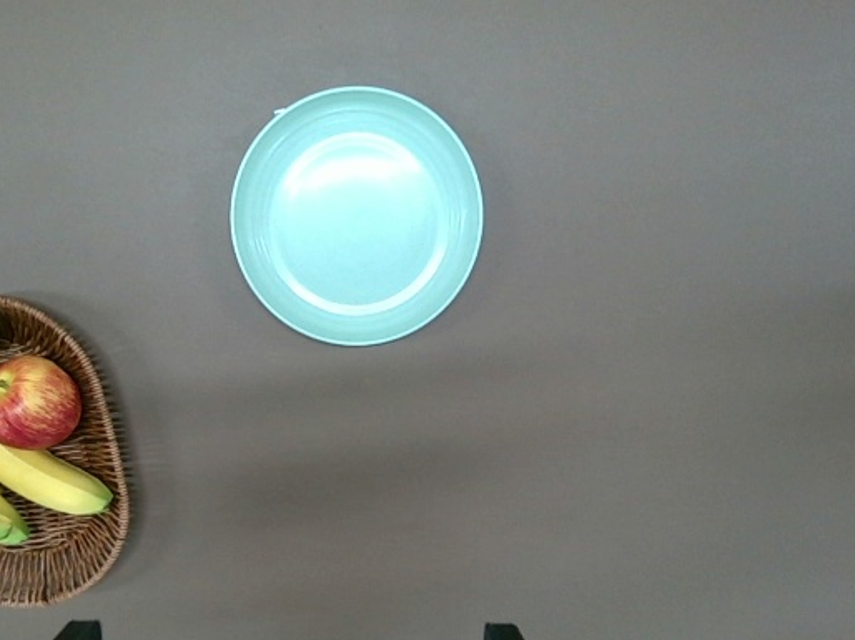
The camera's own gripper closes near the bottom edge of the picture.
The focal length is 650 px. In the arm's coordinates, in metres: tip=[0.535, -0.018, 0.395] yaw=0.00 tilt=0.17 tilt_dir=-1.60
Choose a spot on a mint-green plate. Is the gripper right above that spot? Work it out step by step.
Mint-green plate: pixel (358, 195)
Spot straight below the gripper: (325, 346)
Error right in the image ~ 0.031 m
Error up in the image ~ 0.123 m
Image right, in the arm's axes = (cos(yaw), sin(yaw)) = (cos(0.00), sin(0.00)) = (1.000, 0.000)
Image up, in the arm's axes = (-sin(yaw), cos(yaw)) = (0.000, 1.000)
Move = error right * image right + error up * image up = 0.031 * (1.000, 0.000) + 0.123 * (0.000, 1.000) = (0.031, 0.123) m
Goal = tip + move = (0.535, -0.018) + (0.031, 0.123) = (0.566, 0.105) m
Distance to move = sqrt(0.031**2 + 0.123**2) = 0.127 m
Lined up (within 0.02 m)? 0.127 >= 0.02, so no
